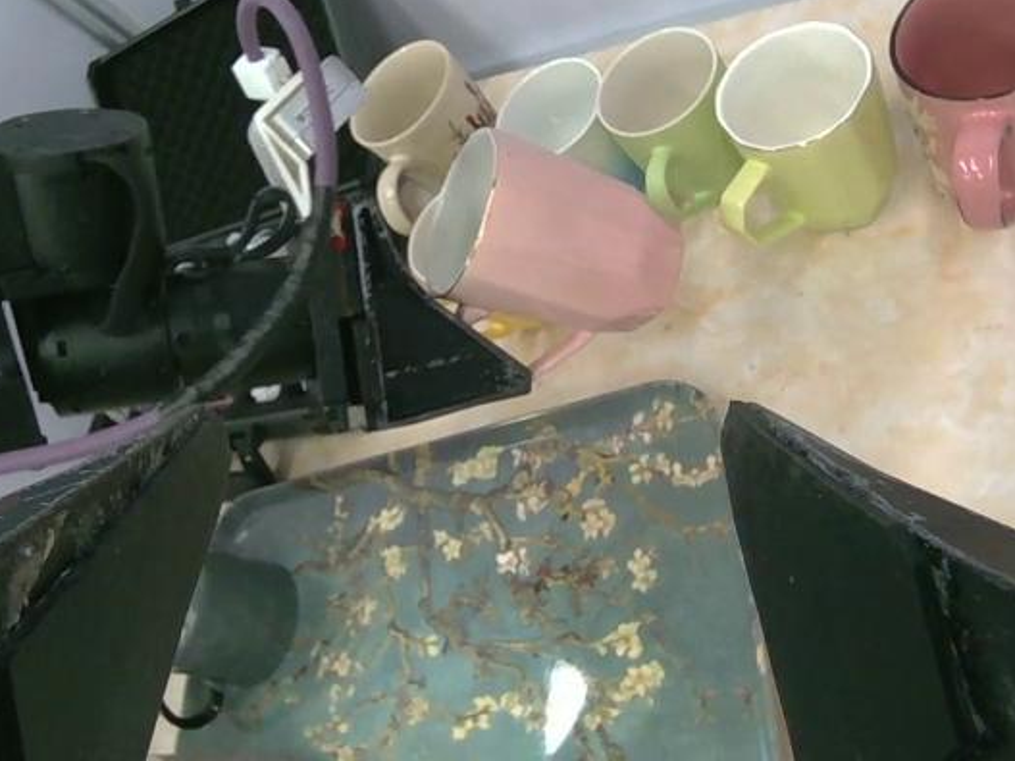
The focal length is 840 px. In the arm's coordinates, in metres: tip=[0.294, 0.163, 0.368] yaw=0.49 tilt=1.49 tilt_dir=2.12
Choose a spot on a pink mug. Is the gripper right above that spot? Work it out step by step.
Pink mug: at (547, 245)
Where the gripper would land: (890, 703)
Error right in the picture: about -0.061 m
Error up in the picture: about 0.163 m
Picture right, in the arm's axes = (cos(yaw), sin(yaw)) = (cos(0.49), sin(0.49)) = (0.882, 0.471)
Picture up, in the arm's axes = (-sin(yaw), cos(yaw)) = (-0.471, 0.882)
Move = error right * picture right + error up * picture up = -0.061 * (0.882, 0.471) + 0.163 * (-0.471, 0.882) = (-0.131, 0.115) m
Target = tip + move = (0.294, 0.163) + (-0.131, 0.115) = (0.163, 0.278) m
Length of the move = sqrt((-0.131)^2 + 0.115^2) = 0.174 m
Lined up (within 0.02 m)? 0.174 >= 0.02, so no
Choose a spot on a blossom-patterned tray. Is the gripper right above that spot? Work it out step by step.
Blossom-patterned tray: at (515, 559)
Where the gripper would land: (890, 703)
Error right in the picture: about -0.204 m
Error up in the picture: about 0.102 m
Picture right, in the arm's axes = (cos(yaw), sin(yaw)) = (cos(0.49), sin(0.49)) = (0.882, 0.471)
Picture up, in the arm's axes = (-sin(yaw), cos(yaw)) = (-0.471, 0.882)
Move = error right * picture right + error up * picture up = -0.204 * (0.882, 0.471) + 0.102 * (-0.471, 0.882) = (-0.228, -0.006) m
Target = tip + move = (0.294, 0.163) + (-0.228, -0.006) = (0.066, 0.157) m
Length of the move = sqrt((-0.228)^2 + (-0.006)^2) = 0.228 m
Lined up (within 0.02 m)? 0.228 >= 0.02, so no
